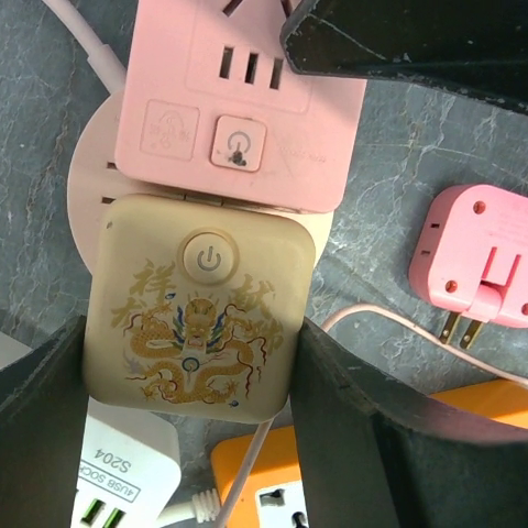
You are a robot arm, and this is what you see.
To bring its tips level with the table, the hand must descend 6 cm.
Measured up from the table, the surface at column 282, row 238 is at 9 cm.
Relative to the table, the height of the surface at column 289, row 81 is 9 cm.
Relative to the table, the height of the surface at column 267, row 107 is 9 cm.
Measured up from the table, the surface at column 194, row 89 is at 9 cm.
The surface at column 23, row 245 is 0 cm above the table.
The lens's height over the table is 21 cm.
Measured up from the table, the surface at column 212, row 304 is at 9 cm.
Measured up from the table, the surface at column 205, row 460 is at 0 cm.
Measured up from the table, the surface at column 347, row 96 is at 9 cm.
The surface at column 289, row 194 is 9 cm above the table.
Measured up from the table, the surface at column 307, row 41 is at 10 cm.
